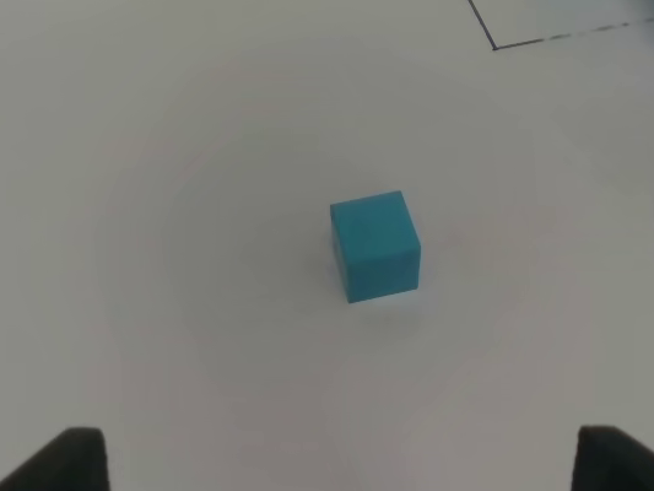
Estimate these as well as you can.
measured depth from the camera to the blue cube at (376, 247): 38 cm
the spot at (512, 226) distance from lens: 44 cm
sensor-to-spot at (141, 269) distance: 43 cm
